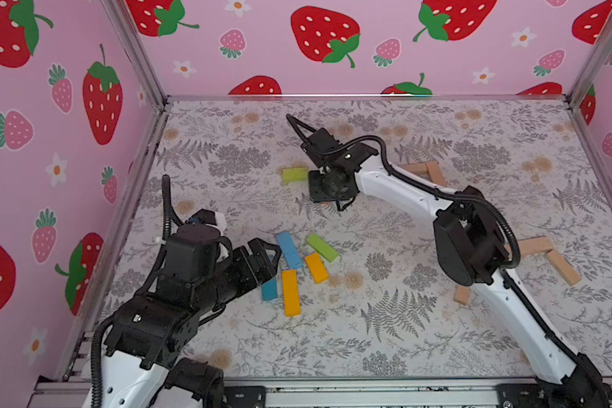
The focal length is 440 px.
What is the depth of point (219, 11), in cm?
106.1
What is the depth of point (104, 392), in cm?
46.0
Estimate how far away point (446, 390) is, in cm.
78.1
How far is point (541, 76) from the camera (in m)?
1.22
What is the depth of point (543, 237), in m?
0.96
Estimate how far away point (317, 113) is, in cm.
119.7
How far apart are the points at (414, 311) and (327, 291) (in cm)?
17.7
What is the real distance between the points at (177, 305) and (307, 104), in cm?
74.2
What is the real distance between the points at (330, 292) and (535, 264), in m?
0.44
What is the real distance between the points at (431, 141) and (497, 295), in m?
0.54
